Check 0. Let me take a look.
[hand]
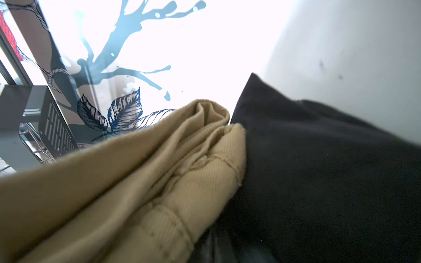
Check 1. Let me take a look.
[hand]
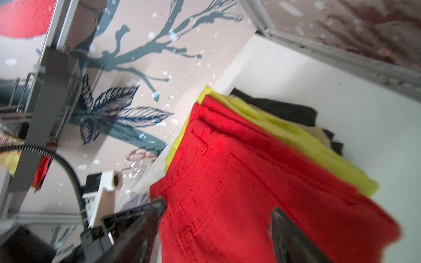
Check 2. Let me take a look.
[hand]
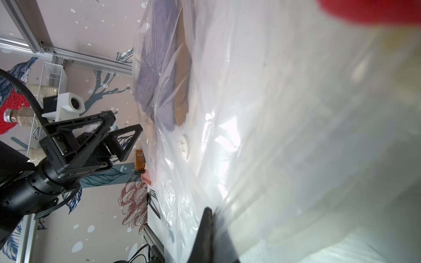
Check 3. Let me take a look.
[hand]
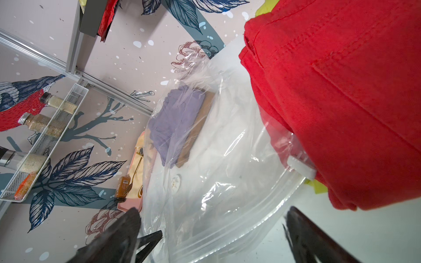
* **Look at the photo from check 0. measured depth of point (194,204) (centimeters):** 7
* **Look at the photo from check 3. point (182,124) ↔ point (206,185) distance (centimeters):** 21
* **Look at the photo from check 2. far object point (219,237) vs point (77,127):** point (77,127)
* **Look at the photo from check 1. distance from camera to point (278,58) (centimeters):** 37
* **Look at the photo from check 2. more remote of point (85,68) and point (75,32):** point (85,68)
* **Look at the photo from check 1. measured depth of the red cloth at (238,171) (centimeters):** 19
